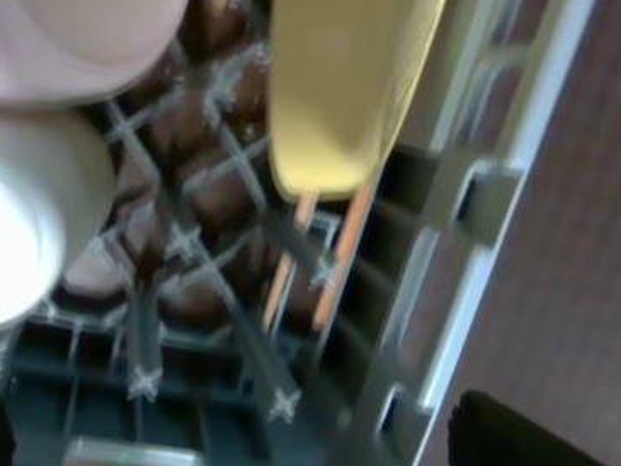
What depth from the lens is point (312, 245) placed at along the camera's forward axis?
22.0 cm

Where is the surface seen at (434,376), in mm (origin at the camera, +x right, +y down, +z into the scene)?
(46, 54, 219)

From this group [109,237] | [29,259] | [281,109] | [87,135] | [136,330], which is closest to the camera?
[281,109]

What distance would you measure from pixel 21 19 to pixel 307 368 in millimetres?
223

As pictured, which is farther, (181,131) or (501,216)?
(181,131)

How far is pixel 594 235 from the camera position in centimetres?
34.8

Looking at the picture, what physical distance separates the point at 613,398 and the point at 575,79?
0.682 feet

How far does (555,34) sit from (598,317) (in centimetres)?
22.4

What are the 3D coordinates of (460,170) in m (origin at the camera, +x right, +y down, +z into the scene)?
(0.058, -0.025, 0.227)

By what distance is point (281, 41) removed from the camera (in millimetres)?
118

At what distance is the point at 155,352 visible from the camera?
8.58 inches

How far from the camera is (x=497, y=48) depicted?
225mm

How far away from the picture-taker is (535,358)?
0.359 meters

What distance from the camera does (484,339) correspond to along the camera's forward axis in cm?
34.3

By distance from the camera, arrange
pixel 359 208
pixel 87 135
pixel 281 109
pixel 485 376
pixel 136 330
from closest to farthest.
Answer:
pixel 281 109 → pixel 87 135 → pixel 136 330 → pixel 359 208 → pixel 485 376

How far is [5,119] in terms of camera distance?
0.157 metres

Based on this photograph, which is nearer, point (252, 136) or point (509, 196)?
point (509, 196)

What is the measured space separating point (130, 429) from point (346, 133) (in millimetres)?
177

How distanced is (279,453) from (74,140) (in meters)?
0.171

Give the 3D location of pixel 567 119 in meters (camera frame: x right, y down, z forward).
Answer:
(0.138, -0.062, 0.321)

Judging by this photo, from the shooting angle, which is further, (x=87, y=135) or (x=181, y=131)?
(x=181, y=131)

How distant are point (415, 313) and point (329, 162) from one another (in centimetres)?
10.9

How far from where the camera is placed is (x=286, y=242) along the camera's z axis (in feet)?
0.774
